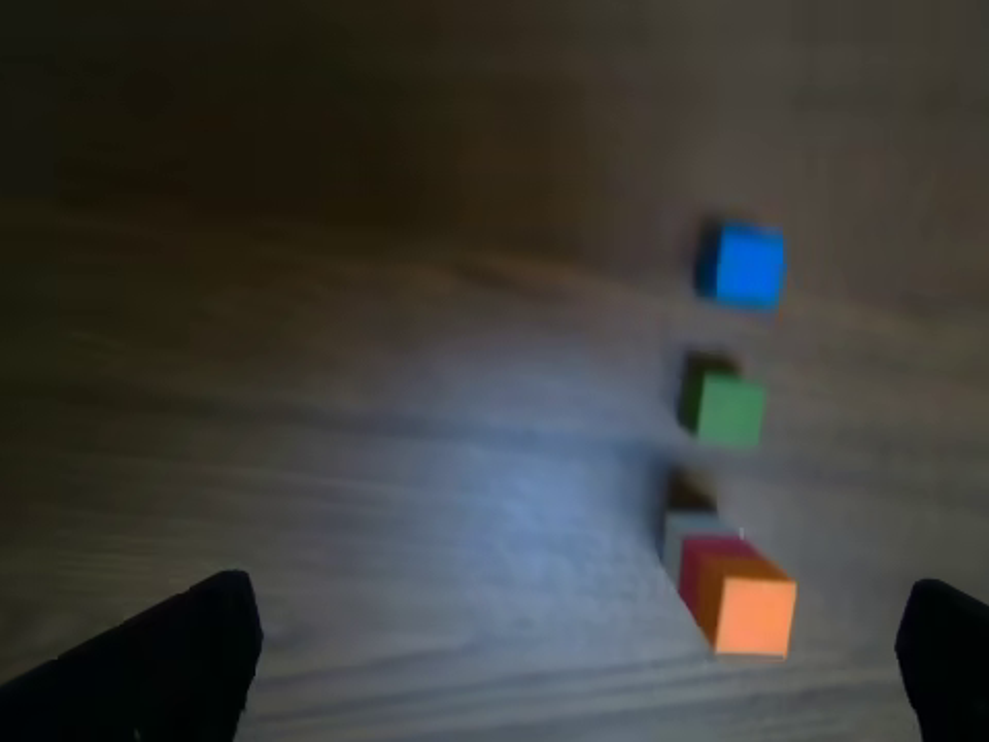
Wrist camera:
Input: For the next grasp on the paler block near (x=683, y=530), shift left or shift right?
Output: The answer is right.
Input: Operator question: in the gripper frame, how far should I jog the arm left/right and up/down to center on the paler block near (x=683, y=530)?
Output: Move 0.036 metres right and 0.104 metres down.
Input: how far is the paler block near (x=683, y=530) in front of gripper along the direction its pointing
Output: 0.146 metres ahead.
